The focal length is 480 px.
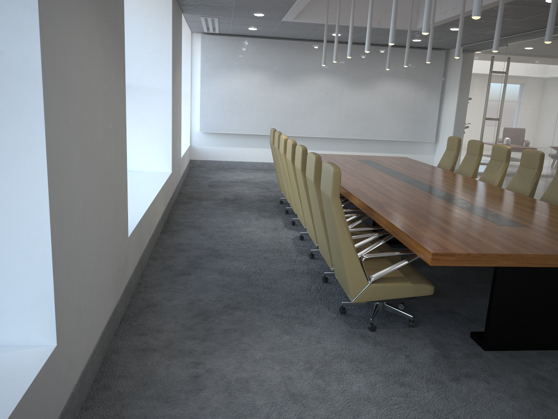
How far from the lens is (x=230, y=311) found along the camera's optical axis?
442cm

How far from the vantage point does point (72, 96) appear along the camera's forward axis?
2681mm

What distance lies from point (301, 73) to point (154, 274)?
29.5ft

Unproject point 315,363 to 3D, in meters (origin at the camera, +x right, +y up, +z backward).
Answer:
(0.27, -1.15, -3.63)

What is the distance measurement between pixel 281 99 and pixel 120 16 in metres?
9.28

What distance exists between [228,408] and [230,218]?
494 cm

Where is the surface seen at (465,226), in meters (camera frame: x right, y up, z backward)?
(1.67, -0.15, -4.33)

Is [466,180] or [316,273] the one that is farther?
[466,180]

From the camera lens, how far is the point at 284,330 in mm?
4119

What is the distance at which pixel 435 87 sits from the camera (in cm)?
1338

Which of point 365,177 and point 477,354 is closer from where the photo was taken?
point 477,354

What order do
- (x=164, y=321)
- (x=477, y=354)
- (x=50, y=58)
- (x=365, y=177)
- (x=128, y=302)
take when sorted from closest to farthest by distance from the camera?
(x=50, y=58) < (x=477, y=354) < (x=164, y=321) < (x=128, y=302) < (x=365, y=177)

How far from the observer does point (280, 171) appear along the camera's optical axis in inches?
320

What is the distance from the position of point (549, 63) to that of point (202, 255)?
7.62 metres

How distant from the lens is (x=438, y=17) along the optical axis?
354 inches

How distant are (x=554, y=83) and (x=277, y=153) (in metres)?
5.47

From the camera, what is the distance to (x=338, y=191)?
13.0 ft

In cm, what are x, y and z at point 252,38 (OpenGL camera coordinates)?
(-69, 443, -1254)

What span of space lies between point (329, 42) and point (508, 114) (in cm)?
503

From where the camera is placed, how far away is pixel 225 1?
824cm

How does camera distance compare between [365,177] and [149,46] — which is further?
[149,46]

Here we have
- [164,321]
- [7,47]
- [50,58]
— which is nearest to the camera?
[7,47]

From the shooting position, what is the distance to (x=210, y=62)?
12553 mm
